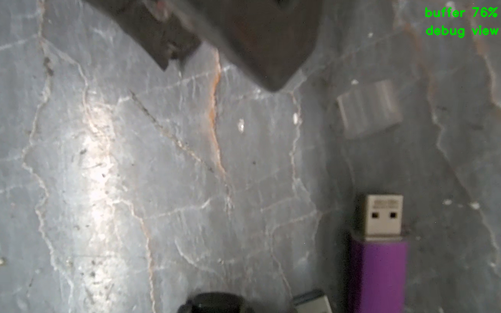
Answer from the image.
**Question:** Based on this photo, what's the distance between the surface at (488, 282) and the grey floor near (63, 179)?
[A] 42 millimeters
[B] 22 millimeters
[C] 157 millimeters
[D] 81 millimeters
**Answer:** [C] 157 millimeters

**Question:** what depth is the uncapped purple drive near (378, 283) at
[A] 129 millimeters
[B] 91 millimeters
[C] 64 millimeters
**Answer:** [B] 91 millimeters

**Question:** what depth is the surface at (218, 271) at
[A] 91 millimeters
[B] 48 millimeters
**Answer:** [A] 91 millimeters

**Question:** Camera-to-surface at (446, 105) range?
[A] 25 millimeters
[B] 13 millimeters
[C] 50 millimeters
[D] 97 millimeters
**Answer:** [D] 97 millimeters

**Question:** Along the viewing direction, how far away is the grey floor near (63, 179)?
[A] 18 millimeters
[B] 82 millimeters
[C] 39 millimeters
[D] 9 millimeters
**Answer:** [B] 82 millimeters

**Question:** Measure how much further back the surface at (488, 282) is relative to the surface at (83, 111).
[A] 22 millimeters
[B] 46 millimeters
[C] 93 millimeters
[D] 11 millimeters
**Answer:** [A] 22 millimeters

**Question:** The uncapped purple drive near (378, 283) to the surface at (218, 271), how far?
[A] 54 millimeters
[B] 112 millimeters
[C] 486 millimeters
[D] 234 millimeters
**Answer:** [A] 54 millimeters

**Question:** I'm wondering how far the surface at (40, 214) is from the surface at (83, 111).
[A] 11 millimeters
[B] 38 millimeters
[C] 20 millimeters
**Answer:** [B] 38 millimeters

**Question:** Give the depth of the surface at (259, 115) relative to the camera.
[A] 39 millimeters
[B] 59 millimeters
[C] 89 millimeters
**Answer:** [C] 89 millimeters

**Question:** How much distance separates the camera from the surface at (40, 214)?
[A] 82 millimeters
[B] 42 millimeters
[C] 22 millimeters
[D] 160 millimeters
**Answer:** [A] 82 millimeters

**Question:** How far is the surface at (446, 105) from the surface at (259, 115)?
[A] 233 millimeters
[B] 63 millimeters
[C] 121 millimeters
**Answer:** [B] 63 millimeters

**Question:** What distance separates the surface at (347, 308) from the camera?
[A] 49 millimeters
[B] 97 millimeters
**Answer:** [B] 97 millimeters

